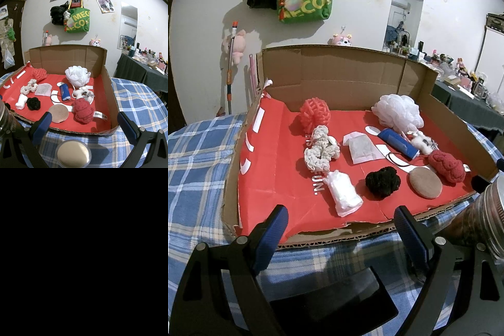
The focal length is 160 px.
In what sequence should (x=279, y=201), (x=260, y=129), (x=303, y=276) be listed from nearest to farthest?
(x=303, y=276)
(x=279, y=201)
(x=260, y=129)

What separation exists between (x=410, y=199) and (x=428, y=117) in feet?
0.763

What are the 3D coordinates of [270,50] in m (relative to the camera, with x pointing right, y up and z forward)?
(-0.115, 0.201, 0.201)

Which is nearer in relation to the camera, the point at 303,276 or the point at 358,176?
the point at 303,276

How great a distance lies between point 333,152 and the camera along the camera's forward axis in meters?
0.204

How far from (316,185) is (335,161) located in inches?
1.91

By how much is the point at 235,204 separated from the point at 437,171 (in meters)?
0.274

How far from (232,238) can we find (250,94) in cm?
121.1

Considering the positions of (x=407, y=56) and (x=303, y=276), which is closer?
(x=303, y=276)

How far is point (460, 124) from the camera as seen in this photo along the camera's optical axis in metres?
0.228

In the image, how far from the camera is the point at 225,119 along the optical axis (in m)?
0.278

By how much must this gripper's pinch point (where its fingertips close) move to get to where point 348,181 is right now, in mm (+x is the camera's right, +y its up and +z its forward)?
(11, 17, 46)

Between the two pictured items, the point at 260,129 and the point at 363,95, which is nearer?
the point at 260,129

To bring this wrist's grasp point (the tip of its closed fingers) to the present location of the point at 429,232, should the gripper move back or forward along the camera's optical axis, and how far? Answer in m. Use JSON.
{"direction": "back", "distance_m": 0.057}

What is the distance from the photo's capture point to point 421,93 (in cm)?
31.5

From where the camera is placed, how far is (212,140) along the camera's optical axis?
231 millimetres

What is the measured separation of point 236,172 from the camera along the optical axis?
0.393 ft

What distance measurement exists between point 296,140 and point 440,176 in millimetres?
242

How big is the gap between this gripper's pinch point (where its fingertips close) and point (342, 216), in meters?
0.035

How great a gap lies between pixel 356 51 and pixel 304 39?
906 mm

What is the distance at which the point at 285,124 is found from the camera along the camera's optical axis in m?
0.258

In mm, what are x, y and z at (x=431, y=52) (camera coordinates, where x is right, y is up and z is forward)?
(850, 1033, 955)

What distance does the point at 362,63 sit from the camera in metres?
0.255

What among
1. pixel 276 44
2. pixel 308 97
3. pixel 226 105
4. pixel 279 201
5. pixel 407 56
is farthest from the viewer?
pixel 226 105

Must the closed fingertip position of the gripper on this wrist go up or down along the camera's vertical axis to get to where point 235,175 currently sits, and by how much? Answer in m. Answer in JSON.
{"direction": "up", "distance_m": 0.025}

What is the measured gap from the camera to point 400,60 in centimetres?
25.8

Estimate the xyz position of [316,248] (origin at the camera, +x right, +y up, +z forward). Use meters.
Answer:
(-0.019, -0.078, 0.141)
